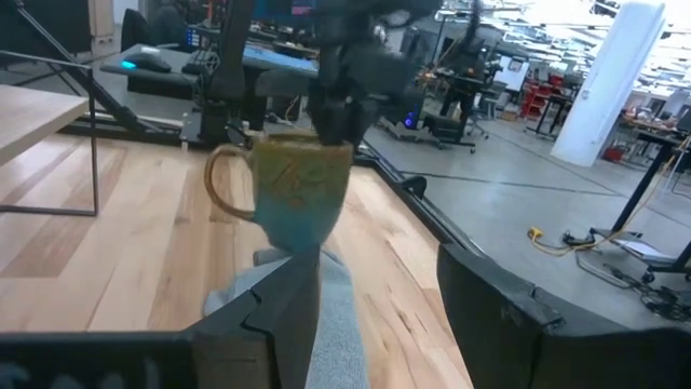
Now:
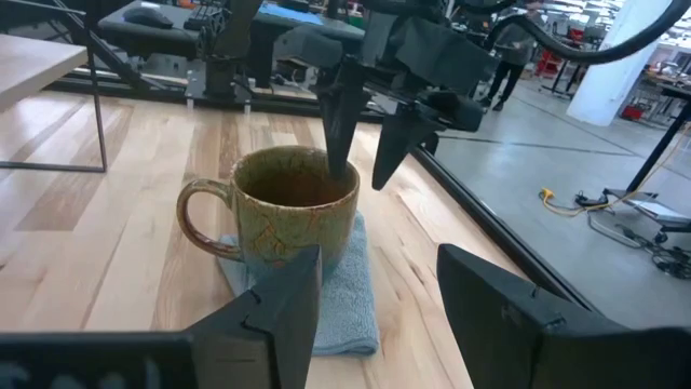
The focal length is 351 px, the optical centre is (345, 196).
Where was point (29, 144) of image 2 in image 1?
[21, 186]
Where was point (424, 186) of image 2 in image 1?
[412, 230]
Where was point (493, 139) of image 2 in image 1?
[482, 179]
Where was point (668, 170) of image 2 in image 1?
[650, 210]
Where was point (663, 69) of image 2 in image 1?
[638, 114]
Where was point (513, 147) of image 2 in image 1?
[501, 186]
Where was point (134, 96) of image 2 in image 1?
[129, 138]
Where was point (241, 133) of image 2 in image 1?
[233, 177]
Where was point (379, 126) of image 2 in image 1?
[369, 170]
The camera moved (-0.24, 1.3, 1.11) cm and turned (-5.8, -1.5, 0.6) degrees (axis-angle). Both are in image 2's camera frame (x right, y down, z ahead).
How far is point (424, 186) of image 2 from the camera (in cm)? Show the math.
Match in image 1: (412, 230)
Lens distortion: small
Without the rotation = (412, 230) rotated by (5.8, 1.5, -0.6) degrees = (421, 194)
Parallax in y = 194 − 186 = 8 px, too small to triangulate
Depth ≈ 58.2 cm
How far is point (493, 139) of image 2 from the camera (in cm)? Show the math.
Match in image 1: (482, 179)
Lens distortion: small
Without the rotation = (482, 179) rotated by (5.8, 1.5, -0.6) degrees = (494, 141)
Parallax in y = 141 − 139 = 2 px, too small to triangulate
Depth ≈ 409.4 cm
